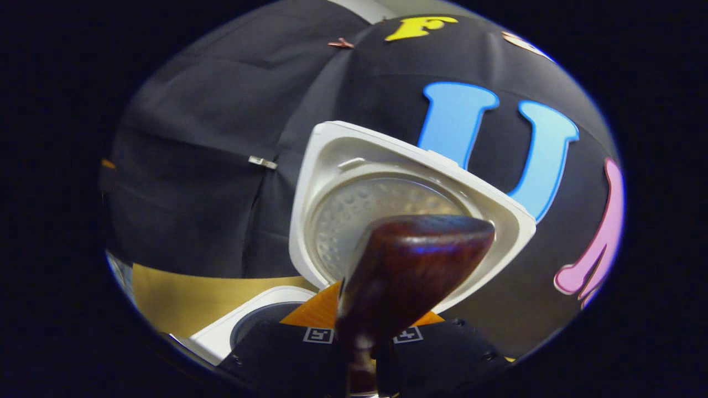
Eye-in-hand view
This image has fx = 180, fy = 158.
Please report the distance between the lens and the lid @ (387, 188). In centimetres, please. Somewhere near 14.5 centimetres.
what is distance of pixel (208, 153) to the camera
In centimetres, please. Its depth is about 47.4 centimetres.
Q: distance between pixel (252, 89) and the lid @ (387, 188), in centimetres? That's roughly 73.2 centimetres.
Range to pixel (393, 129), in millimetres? About 384 millimetres.
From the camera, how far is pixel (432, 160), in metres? Its depth is about 0.118 metres.
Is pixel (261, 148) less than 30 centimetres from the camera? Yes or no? no
